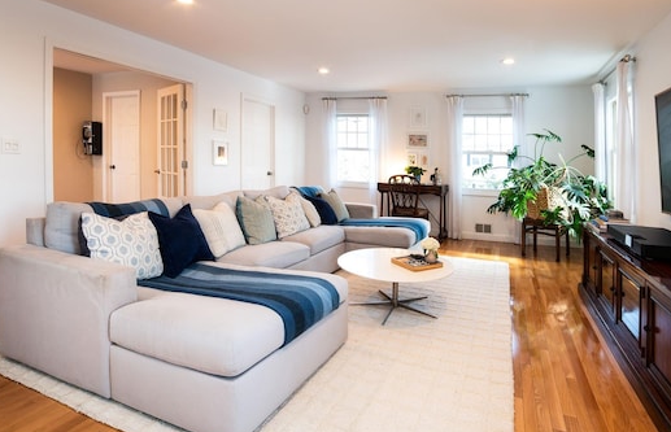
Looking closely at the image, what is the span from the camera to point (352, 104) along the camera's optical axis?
7.46 metres

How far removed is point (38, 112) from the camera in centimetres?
339

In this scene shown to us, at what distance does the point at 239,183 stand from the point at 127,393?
4305 millimetres

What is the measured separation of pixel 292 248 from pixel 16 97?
250 centimetres

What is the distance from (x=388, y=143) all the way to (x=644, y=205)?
4.06 m

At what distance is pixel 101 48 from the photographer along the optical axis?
3816 mm

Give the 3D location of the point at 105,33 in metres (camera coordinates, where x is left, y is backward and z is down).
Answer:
(2.13, -3.85, -1.69)

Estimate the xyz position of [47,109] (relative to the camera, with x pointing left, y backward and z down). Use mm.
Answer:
(2400, -3446, -886)

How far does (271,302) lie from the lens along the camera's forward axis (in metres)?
1.95

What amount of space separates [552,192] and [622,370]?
11.2 ft

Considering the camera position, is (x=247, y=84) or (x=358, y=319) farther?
(x=247, y=84)

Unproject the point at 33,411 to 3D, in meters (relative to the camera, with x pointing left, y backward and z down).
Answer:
(1.34, -1.83, 0.87)

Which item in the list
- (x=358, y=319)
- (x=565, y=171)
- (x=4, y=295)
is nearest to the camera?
(x=4, y=295)

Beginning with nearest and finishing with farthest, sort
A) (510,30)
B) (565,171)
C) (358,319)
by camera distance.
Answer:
(358,319)
(510,30)
(565,171)

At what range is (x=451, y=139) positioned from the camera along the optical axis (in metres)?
6.86

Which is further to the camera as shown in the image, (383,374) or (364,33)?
(364,33)

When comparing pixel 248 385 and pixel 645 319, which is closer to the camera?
pixel 248 385

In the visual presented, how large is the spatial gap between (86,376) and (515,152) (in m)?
6.11

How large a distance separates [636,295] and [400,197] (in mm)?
5054

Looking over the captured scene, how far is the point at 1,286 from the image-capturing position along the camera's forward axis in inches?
87.5

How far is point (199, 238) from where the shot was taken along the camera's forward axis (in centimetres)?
286

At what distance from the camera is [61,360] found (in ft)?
6.63

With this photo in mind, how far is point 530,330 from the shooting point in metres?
3.02
